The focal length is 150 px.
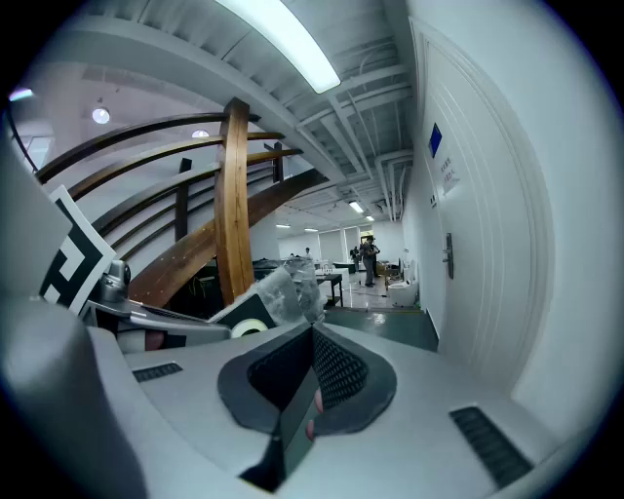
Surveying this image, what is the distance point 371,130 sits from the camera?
1346 millimetres

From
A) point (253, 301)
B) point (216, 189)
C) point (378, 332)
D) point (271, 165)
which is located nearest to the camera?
point (253, 301)

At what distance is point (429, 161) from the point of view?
3.092ft

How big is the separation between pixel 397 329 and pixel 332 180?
8.287 ft

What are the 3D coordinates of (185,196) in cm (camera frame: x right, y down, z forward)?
(-167.4, -71.9, 155.3)

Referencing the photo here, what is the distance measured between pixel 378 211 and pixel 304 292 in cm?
359.2

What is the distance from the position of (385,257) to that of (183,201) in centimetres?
492.3

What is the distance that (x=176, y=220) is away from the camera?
1475 millimetres

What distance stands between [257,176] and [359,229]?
3408 mm

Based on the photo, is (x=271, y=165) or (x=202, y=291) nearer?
(x=202, y=291)

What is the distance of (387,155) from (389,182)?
1.045 m

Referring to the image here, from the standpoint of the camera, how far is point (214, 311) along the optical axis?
1.068 meters

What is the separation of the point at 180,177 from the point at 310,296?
141.4 cm

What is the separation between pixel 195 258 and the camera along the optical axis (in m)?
0.678

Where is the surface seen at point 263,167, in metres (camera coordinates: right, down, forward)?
(-1.039, -1.816, 2.893)

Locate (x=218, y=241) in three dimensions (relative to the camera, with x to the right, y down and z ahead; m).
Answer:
(-0.517, -0.051, 0.747)

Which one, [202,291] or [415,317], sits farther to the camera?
[415,317]

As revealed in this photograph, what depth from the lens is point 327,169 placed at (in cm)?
204.0

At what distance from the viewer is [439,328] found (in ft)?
3.610

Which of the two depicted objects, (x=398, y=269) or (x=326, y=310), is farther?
(x=398, y=269)

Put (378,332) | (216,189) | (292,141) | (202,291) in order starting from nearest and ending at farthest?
(216,189), (202,291), (292,141), (378,332)

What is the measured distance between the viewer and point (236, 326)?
0.148 meters

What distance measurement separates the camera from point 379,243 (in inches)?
171.84
